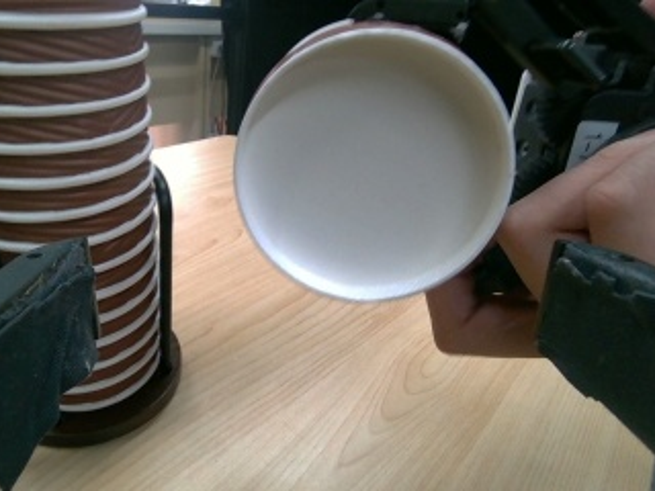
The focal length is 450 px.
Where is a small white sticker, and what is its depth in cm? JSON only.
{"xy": [596, 131], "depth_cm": 14.9}
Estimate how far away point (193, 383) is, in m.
0.28
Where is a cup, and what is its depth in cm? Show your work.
Location: (373, 158)
Edge pixels: (236, 160), (512, 160)
Apparent span = 512 - 236 = 276 px
True span ≈ 6.5 cm
Distance from the camera = focal length · true span / apparent span = 450 · 6.5 / 276 = 10.6 cm
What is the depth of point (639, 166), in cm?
12.5
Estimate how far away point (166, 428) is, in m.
0.25
